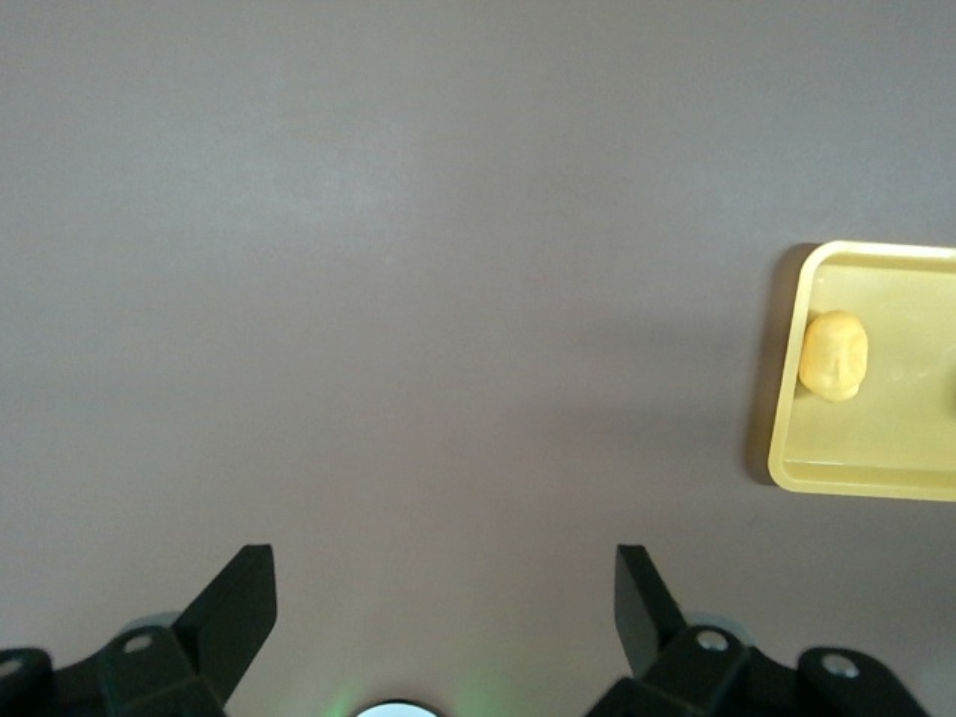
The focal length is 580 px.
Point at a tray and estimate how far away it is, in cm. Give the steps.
Position in the image: (885, 444)
Edge pixels: (860, 495), (875, 243)
Apparent size = sqrt((875 - 860)^2 + (495 - 243)^2) = 252 px
Physical size ≈ 26.4 cm
Distance from the camera = focal length * physical size / apparent size = 580 * 26.4 / 252 = 60.8 cm
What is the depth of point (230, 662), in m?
0.13
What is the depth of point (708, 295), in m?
0.60
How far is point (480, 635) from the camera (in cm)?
68.6
